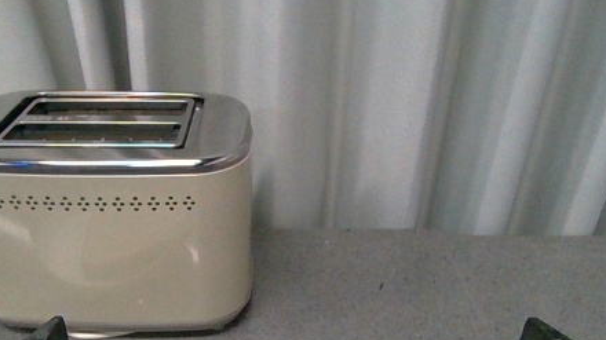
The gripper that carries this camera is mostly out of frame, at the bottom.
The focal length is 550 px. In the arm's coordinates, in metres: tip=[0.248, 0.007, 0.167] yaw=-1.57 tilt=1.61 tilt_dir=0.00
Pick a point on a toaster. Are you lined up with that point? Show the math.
Toaster: at (103, 203)
Spot straight below the gripper: below the image
Error right in the image ≈ -0.113 m
Error up in the image ≈ 0.293 m
Image right, in the arm's axes = (cos(yaw), sin(yaw)) = (cos(-1.57), sin(-1.57)) = (0.001, -1.000)
Image up, in the arm's axes = (-sin(yaw), cos(yaw)) = (1.000, 0.001)
Move = error right × image right + error up × image up = -0.113 × (0.001, -1.000) + 0.293 × (1.000, 0.001) = (0.293, 0.113) m
Goal = tip + move = (0.248, 0.007) + (0.293, 0.113) = (0.541, 0.120) m
Distance to move = √(0.293² + 0.113²) = 0.314 m
Lined up (within 0.02 m)? 0.314 ≥ 0.02, so no
